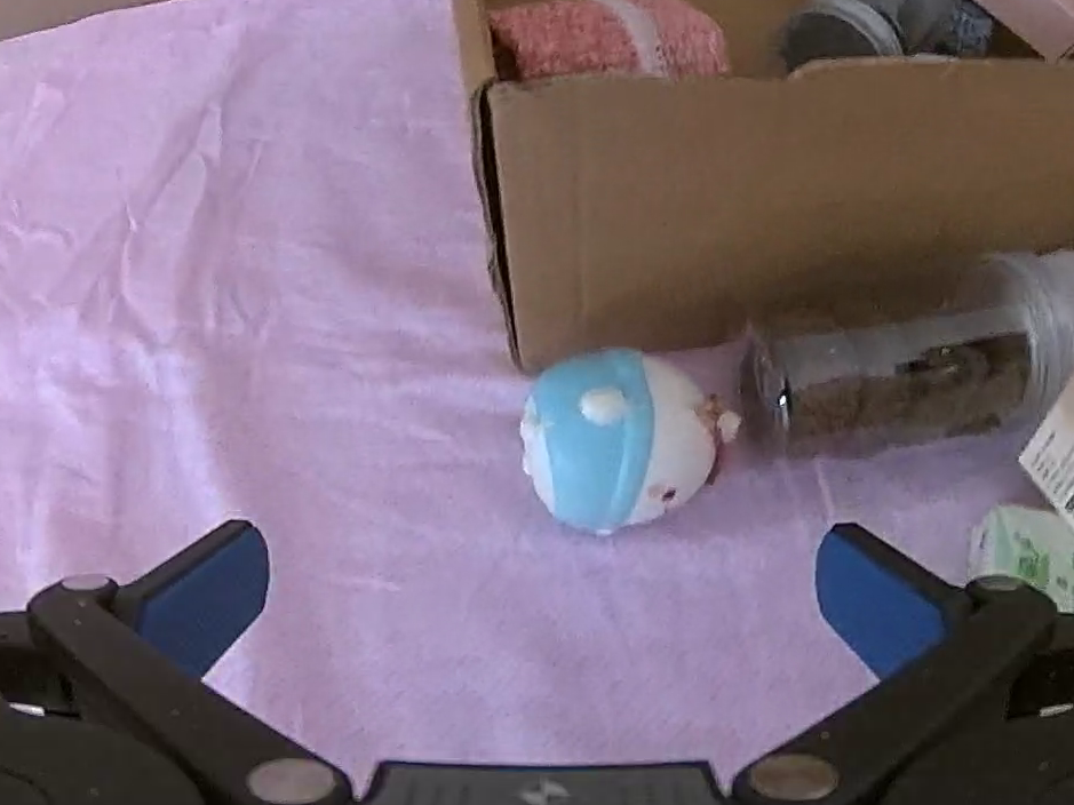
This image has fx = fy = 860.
the depth at the fuzzy coral roll in centimeters? 29.6
Give the pixel coordinates of a cardboard box. [840, 201]
distance camera the jar at [862, 18]
I need it in centimeters. 27.6
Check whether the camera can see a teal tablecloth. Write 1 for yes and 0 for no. 0
Locate a smooth egg-shaped toy and estimate the distance from the camera (centimeters). [617, 441], 19.3 centimetres
